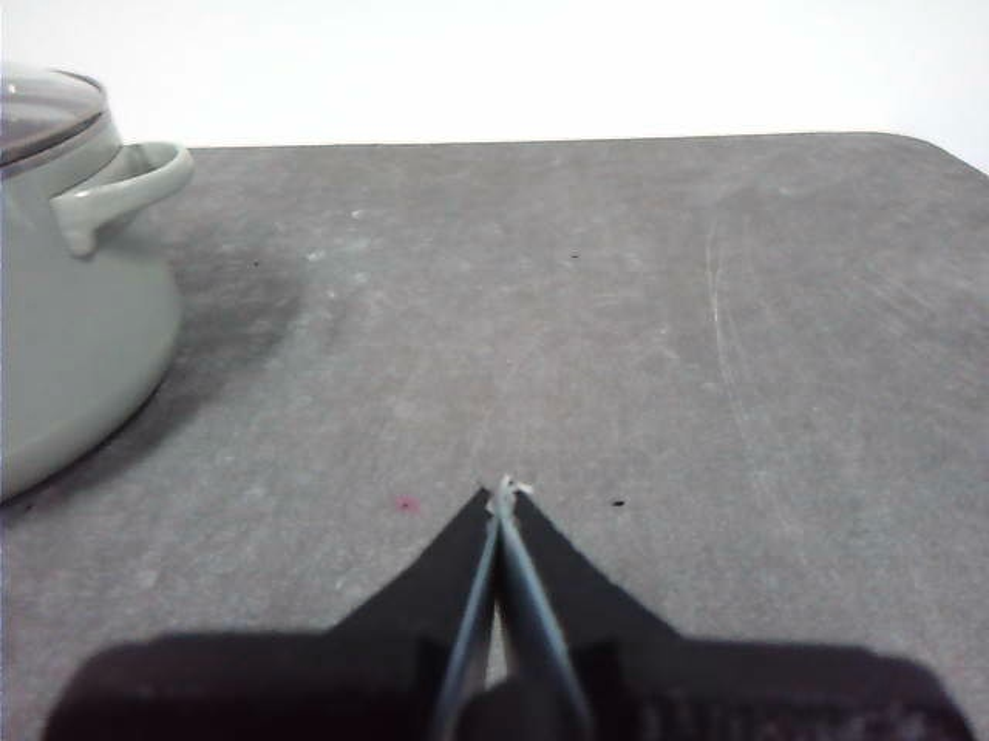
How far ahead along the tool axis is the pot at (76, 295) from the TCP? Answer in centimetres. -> approximately 15.6 cm
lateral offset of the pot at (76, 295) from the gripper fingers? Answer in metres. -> 0.171 m left
